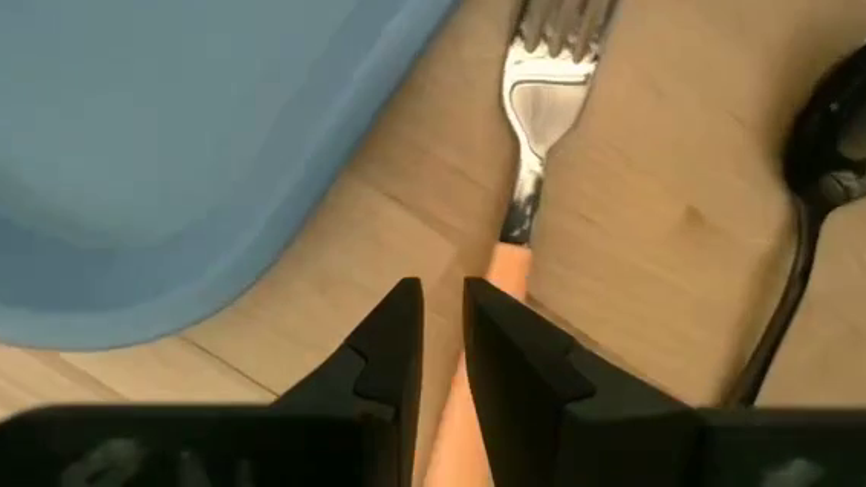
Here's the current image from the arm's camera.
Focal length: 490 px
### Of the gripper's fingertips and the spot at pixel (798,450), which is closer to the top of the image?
The gripper's fingertips are closer to the top edge than the spot at pixel (798,450).

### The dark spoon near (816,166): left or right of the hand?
Confirmed: right.

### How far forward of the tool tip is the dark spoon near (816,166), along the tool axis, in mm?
26mm in the pointing direction.

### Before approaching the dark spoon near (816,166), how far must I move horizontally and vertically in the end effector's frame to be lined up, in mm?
Shift 96mm to the right and 22mm up.

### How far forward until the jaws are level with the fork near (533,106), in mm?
It's 35mm.

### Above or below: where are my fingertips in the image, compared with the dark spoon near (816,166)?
The fingertips appear below the dark spoon near (816,166) in the image.

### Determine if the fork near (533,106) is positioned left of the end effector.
no

